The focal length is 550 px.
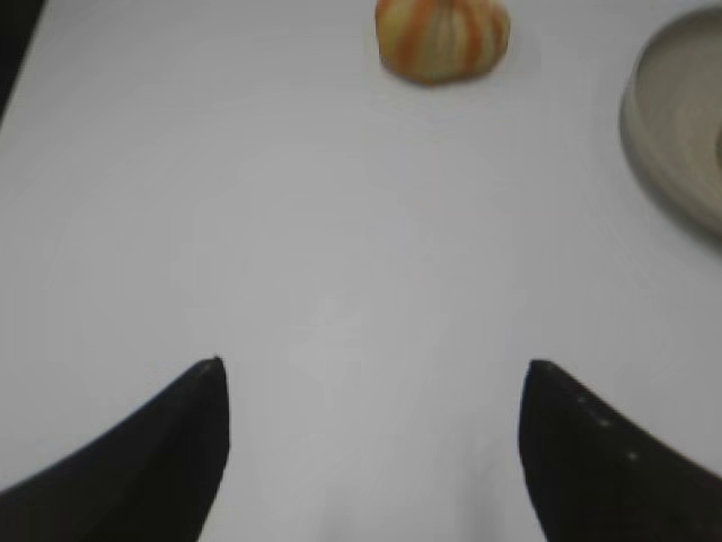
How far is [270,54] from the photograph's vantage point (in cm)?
50.3

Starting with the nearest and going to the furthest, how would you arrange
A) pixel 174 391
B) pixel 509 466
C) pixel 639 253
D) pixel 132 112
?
pixel 174 391 < pixel 509 466 < pixel 639 253 < pixel 132 112

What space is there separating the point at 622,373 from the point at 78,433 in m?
0.338

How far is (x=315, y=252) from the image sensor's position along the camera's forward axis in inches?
15.85

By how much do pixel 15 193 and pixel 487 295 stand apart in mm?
368

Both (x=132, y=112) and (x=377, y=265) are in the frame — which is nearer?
(x=377, y=265)

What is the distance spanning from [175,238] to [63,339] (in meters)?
0.099

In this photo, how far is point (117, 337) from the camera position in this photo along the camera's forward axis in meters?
0.373

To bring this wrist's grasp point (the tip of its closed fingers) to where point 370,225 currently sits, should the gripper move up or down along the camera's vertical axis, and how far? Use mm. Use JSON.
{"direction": "up", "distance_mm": 55}

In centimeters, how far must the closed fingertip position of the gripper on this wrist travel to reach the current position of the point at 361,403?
23.5

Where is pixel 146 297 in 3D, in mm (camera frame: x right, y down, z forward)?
(-152, 29, 387)

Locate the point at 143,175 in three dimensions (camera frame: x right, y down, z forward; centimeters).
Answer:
(-17.4, -6.3, 44.0)

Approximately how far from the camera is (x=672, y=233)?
1.314 ft

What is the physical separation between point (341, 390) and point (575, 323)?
0.530 ft

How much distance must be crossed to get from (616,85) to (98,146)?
435 mm

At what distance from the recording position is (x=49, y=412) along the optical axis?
1.144 ft

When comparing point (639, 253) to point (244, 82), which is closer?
point (639, 253)

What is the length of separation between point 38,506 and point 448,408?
0.978ft

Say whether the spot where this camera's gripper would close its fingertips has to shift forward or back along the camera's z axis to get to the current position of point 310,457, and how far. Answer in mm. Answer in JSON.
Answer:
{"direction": "forward", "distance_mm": 211}

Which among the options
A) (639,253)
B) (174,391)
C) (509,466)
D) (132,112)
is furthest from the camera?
(132,112)

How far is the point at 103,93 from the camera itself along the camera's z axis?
48.4 cm

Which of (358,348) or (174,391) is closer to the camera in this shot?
(174,391)

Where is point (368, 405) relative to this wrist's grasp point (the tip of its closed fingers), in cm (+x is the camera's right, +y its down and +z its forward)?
(0.0, 6.1, 22.6)

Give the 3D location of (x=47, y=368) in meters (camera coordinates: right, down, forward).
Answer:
(-0.206, 0.073, 0.363)

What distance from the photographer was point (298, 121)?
0.465 meters

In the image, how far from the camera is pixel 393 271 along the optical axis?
1.291ft

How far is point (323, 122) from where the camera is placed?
1.520 ft
